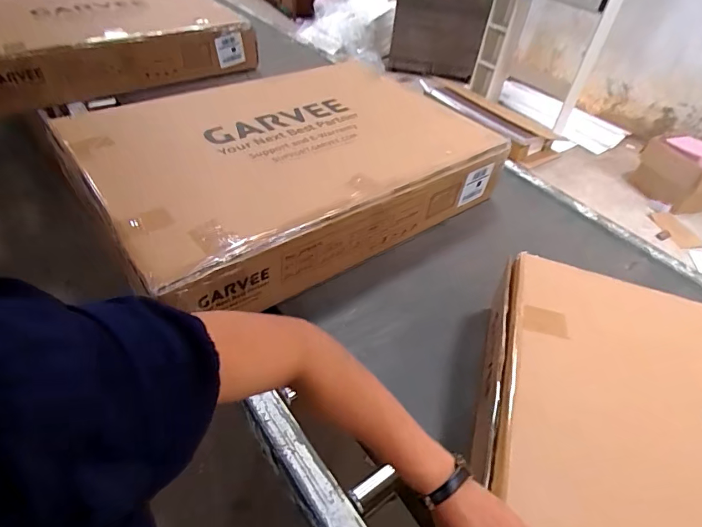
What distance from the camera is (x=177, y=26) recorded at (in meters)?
1.27

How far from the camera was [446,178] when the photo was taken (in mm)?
957

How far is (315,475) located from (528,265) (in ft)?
1.60

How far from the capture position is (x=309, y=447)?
0.67 m

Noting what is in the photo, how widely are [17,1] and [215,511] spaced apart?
63.18 inches

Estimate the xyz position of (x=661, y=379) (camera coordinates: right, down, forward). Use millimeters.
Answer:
(428, 160, 594)

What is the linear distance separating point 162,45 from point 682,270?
154.7cm

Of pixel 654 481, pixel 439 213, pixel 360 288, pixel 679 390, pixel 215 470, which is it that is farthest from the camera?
pixel 215 470

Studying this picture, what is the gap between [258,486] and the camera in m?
1.37

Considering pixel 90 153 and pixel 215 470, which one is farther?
pixel 215 470

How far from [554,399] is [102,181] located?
3.017 ft

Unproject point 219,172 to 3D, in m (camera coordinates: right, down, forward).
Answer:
(-0.275, -0.190, 0.903)

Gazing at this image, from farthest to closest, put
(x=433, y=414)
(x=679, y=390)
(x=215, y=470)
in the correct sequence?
1. (x=215, y=470)
2. (x=433, y=414)
3. (x=679, y=390)

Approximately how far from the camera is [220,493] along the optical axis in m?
1.37

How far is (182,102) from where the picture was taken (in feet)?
3.10

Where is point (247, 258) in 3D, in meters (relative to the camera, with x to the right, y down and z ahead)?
(-0.170, -0.009, 0.703)

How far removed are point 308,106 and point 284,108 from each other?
0.07m

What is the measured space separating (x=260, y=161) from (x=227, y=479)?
1.07m

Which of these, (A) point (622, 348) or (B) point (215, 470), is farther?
(B) point (215, 470)

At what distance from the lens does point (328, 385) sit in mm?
396

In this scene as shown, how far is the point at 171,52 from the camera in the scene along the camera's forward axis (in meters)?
1.31

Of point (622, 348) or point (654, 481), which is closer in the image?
point (654, 481)

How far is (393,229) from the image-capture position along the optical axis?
0.94 metres
